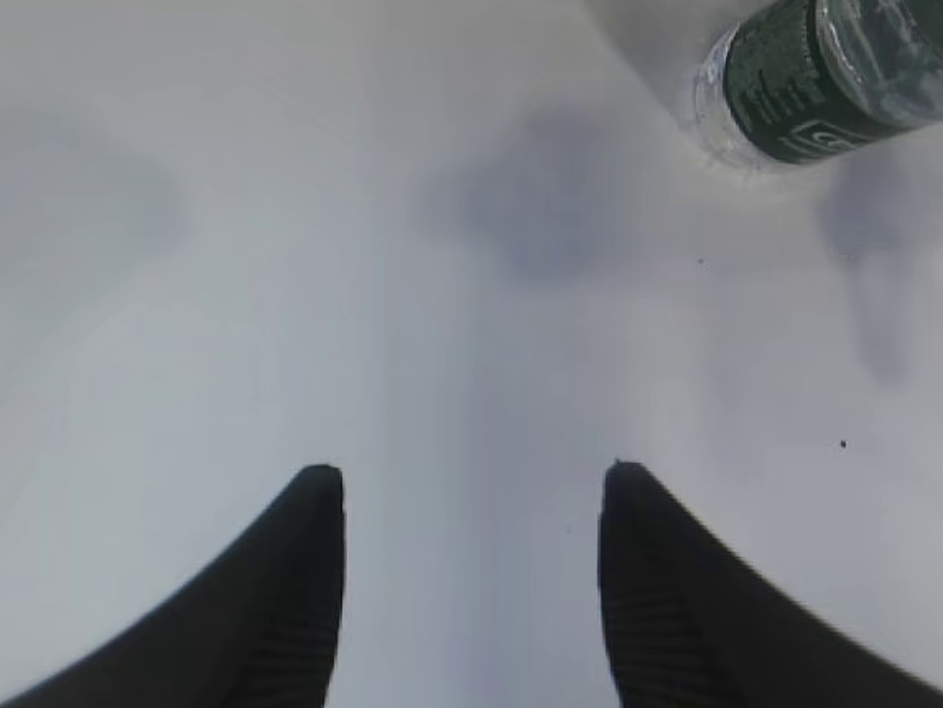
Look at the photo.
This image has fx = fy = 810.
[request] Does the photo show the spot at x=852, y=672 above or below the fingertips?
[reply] below
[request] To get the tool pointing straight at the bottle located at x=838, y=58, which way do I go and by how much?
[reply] 10.6 centimetres to the right and 5.6 centimetres up
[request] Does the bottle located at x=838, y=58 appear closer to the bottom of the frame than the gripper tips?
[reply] no
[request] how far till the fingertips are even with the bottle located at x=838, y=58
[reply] 14.6 centimetres
